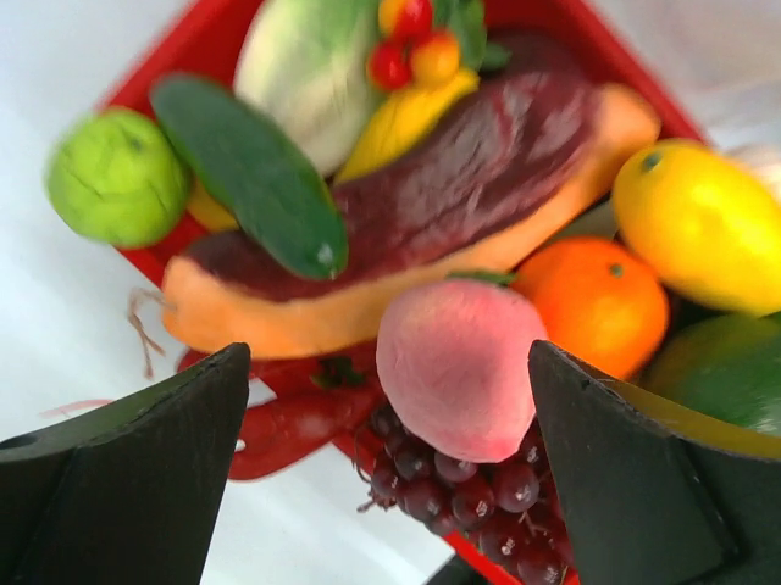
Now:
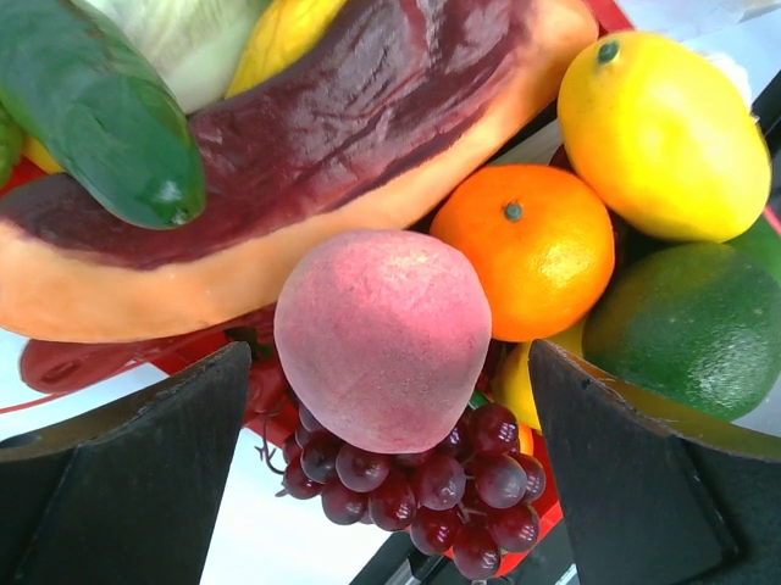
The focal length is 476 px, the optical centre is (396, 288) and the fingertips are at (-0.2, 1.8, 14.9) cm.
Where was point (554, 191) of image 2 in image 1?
[612, 263]
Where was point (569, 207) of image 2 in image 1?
[624, 277]
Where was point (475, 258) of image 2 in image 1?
[544, 312]
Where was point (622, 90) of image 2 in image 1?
[664, 190]
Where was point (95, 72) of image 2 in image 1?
[277, 166]
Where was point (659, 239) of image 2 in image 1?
[709, 308]
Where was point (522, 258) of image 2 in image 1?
[584, 315]
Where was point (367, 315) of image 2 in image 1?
[444, 342]
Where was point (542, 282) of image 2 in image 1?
[600, 335]
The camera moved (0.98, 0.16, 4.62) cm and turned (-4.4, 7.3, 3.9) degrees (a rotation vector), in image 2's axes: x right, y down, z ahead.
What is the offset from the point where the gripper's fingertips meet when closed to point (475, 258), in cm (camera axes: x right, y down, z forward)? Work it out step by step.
In image 1: (544, 312)
Lens distortion: small, but there's too little parallax to triangulate reliably
Depth ≈ 18.5 cm
Right of the camera = (x - centre x) · depth / focal length = (475 - 396) · 18.5 / 476 = 3.1 cm
Down from the camera = (y - centre y) · depth / focal length = (258 - 288) · 18.5 / 476 = -1.2 cm
From the fingertips = (right, down, depth) - fingertips = (3.1, -1.2, 18.5) - (-0.2, 1.8, 14.9) = (3.3, -3.0, 3.6) cm
If I closed now, would that point be between the fingertips? no
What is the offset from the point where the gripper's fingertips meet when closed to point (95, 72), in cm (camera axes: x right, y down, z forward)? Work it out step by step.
In image 1: (277, 166)
Lens distortion: small
Corrected for the turn = (277, 166) rotated by (4.4, -7.3, -3.9) degrees = (196, 131)
Disparity in x = 196 - 95 = 101 px
Pixels from centre = 196 - 396 = -200 px
Depth = (focal length · move right - pixels from centre · move ahead) / disparity = (476 · 0.98 - (-200) · 4.62) / 101 = (466.48 - (-924)) / 101 = 1390.48 / 101 = 13.8 cm
Right of the camera = (x - centre x) · depth / focal length = (95 - 396) · 13.8 / 476 = -8.7 cm
Down from the camera = (y - centre y) · depth / focal length = (72 - 288) · 13.8 / 476 = -6.3 cm
From the fingertips = (right, down, depth) - fingertips = (-8.7, -6.3, 13.8) - (-0.2, 1.8, 14.9) = (-8.5, -8.1, -1.1) cm
If I closed now, would that point be between the fingertips? no
